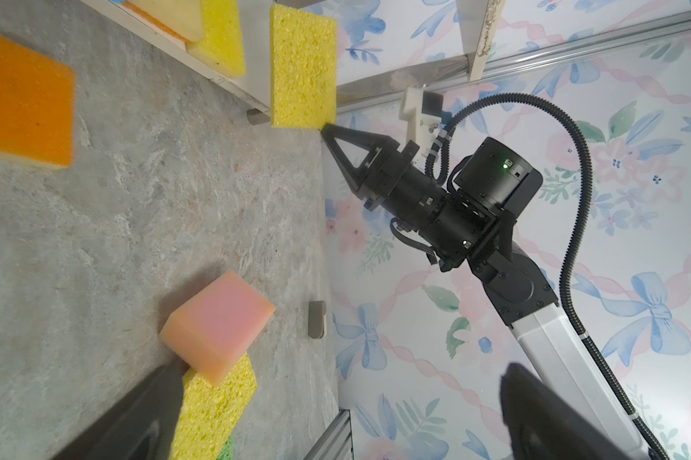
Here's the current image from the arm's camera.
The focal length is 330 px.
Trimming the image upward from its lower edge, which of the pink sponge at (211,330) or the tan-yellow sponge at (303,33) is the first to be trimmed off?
The pink sponge.
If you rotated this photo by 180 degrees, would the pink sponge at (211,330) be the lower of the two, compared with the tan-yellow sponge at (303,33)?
No.
